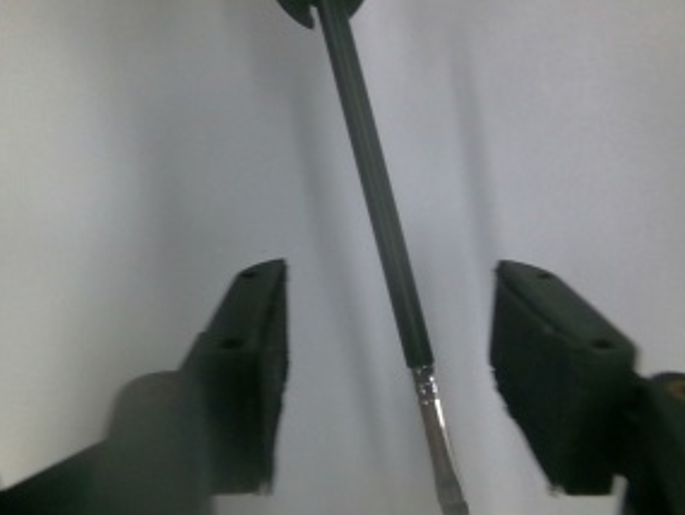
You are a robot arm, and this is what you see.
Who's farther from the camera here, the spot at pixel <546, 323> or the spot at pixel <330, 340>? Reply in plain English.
Between the spot at pixel <546, 323> and the spot at pixel <330, 340>, the greater distance from the camera belongs to the spot at pixel <330, 340>.
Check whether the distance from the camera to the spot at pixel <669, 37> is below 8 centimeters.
no
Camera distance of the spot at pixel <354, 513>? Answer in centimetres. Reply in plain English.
In camera coordinates, the spot at pixel <354, 513> has a depth of 14.9 centimeters.
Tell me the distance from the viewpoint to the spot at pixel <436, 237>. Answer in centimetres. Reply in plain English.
From where the picture was taken, the spot at pixel <436, 237> is about 15.7 centimeters away.
